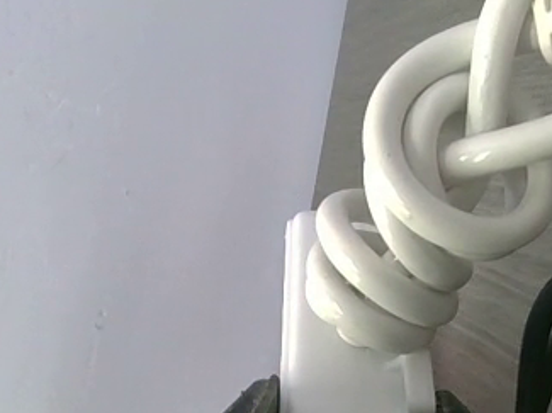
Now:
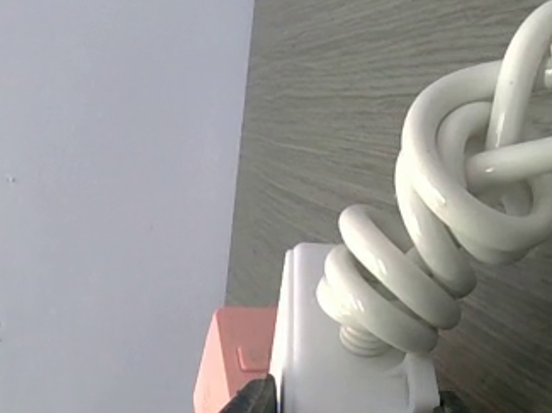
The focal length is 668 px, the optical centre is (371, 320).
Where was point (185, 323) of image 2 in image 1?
[256, 325]
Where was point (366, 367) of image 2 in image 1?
moved
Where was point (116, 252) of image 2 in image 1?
[203, 258]
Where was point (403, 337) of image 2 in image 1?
moved
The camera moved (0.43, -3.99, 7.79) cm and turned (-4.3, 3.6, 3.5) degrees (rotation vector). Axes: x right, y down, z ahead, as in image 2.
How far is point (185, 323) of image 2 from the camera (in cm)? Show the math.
In image 1: (256, 325)
Lens distortion: small
Without the rotation = (256, 325) rotated by (4.3, -3.6, -3.5) degrees = (211, 283)
Shift in y = 283 − 323 = -40 px
Pixels from centre = 283 − 320 = -37 px
Depth = (focal length × move down − pixels from centre × move ahead) ÷ shift = (668 × (-3.99) − (-37) × 7.79) ÷ (-40) = (-2665.32 − (-288.23)) ÷ (-40) = -2377.09 ÷ (-40) = 59.4 cm
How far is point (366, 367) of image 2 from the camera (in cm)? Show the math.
In image 1: it moved, so can't triangulate
Depth by eye ≈ 13.4 cm
